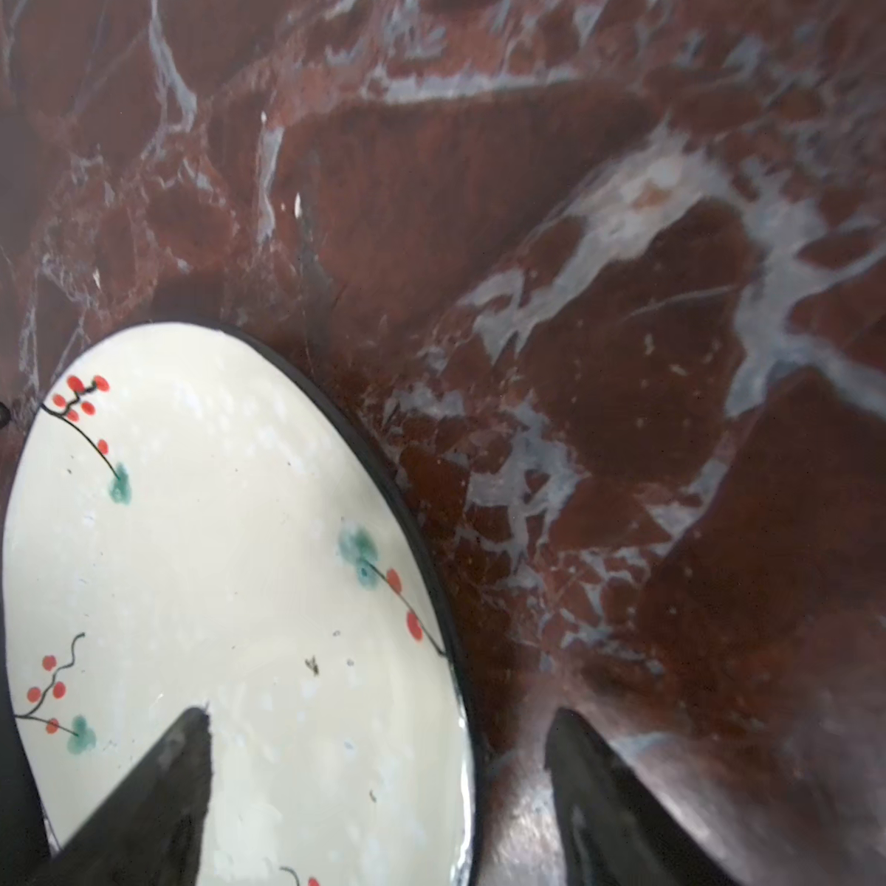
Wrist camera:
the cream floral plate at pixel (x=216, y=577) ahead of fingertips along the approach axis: 2.3 inches
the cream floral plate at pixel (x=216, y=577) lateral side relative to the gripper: left
